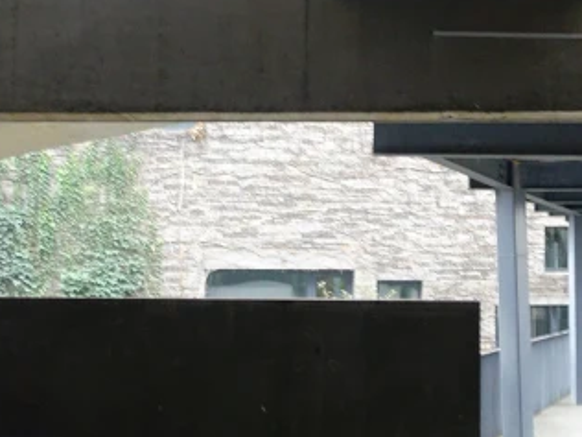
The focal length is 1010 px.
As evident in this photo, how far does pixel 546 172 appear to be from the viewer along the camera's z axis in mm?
10799

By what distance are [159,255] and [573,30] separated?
15251 mm

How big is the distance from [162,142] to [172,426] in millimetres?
15060

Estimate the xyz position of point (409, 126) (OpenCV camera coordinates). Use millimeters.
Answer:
(1024, -789, 8696)

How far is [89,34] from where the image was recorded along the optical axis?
5.80 meters

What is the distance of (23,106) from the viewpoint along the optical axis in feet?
19.1

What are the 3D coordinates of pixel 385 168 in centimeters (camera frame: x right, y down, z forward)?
(183, -95, 1947)

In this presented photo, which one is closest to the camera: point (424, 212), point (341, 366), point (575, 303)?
point (341, 366)

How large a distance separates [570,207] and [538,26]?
27.9 ft

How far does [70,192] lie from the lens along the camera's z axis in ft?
66.3

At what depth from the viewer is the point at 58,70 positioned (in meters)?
5.82

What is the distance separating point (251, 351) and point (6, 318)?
135 centimetres

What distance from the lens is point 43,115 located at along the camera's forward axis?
591 centimetres

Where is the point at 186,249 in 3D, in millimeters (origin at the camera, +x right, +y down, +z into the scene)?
(-2000, 619, 19966)

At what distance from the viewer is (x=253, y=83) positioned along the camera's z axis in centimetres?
567

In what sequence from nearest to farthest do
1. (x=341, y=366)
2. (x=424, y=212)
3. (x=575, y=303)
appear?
1. (x=341, y=366)
2. (x=575, y=303)
3. (x=424, y=212)

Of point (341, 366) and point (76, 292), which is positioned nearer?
point (341, 366)

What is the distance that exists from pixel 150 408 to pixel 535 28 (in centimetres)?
293

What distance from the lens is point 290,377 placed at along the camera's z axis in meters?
5.43

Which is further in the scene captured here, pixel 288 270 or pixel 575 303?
pixel 288 270

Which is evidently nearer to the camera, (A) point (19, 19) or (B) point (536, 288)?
(A) point (19, 19)

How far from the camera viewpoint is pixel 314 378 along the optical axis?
17.7ft

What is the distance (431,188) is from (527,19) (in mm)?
13931
